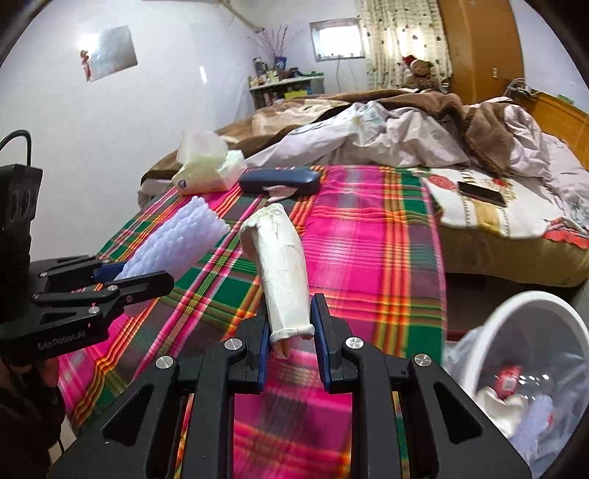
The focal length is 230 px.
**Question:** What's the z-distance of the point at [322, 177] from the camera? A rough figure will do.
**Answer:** Its depth is about 37 centimetres.

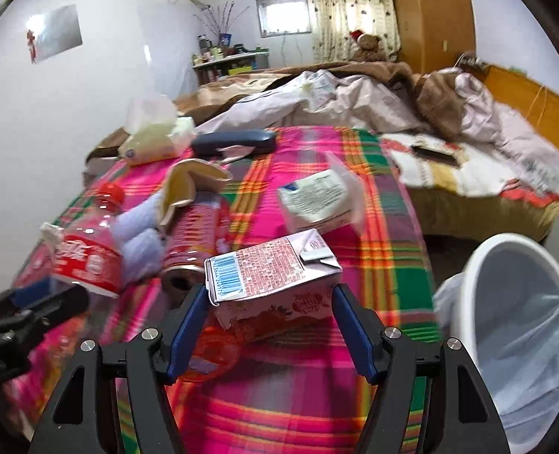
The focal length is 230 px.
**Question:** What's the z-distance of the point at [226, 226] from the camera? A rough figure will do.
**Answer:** Its depth is about 18 centimetres.

